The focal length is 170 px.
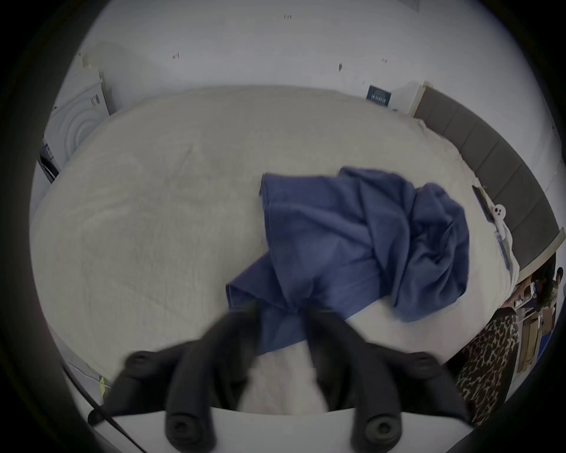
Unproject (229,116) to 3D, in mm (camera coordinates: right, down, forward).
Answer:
(-137, -280, 347)

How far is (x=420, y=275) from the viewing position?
0.427 ft

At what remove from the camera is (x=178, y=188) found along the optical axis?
0.205m

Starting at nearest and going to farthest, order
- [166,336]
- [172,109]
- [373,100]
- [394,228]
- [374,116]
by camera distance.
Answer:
1. [166,336]
2. [394,228]
3. [172,109]
4. [374,116]
5. [373,100]

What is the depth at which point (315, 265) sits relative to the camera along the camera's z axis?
14.0cm

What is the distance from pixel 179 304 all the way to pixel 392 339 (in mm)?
220

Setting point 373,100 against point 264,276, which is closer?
point 264,276

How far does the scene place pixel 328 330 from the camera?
7.1 cm

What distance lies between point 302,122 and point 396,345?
17.66 inches

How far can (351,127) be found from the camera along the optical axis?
0.379 meters

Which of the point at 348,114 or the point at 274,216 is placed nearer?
the point at 274,216

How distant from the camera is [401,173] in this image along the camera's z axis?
29.1 cm

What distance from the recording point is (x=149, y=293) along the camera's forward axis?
128mm

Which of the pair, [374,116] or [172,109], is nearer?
[172,109]

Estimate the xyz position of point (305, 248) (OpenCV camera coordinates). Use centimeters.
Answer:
(2.0, 1.9, 14.8)

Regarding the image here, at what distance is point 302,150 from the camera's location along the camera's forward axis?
278 mm

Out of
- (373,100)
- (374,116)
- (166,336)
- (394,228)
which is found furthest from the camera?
(373,100)

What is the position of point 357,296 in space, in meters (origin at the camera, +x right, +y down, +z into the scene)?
(0.071, 0.067, 0.143)

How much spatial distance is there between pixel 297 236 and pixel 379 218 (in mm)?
97

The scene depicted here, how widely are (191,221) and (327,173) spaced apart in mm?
208

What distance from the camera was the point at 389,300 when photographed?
5.84 inches

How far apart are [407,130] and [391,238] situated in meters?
0.667

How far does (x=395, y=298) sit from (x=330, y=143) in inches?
11.80
